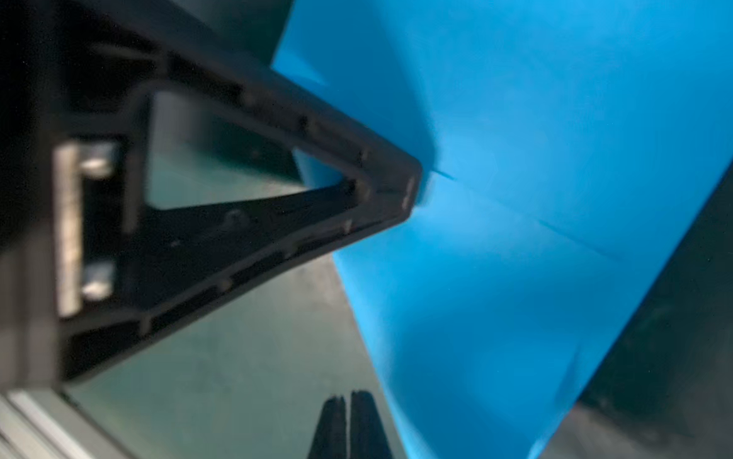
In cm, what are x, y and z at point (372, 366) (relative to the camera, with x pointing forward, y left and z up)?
(12.9, -0.1, -3.6)

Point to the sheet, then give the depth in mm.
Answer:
[579, 57], 87 mm

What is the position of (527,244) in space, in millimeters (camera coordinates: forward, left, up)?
(102, -37, -3)

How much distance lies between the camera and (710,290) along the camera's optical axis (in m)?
0.09

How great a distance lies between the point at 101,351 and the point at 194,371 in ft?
0.32

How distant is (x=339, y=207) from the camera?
0.305 ft

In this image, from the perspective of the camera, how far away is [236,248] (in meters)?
0.08

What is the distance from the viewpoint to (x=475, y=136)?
0.10 meters

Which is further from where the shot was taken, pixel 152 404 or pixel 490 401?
pixel 152 404

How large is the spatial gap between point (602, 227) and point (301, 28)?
84 millimetres

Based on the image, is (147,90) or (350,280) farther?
(350,280)

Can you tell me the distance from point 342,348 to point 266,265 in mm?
52

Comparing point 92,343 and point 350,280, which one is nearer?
point 92,343

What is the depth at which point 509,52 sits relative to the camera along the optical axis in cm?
9.1

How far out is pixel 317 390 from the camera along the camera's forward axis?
0.14 meters

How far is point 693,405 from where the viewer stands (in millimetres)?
99

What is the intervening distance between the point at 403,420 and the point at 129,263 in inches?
3.54

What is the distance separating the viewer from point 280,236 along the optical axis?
8.7cm
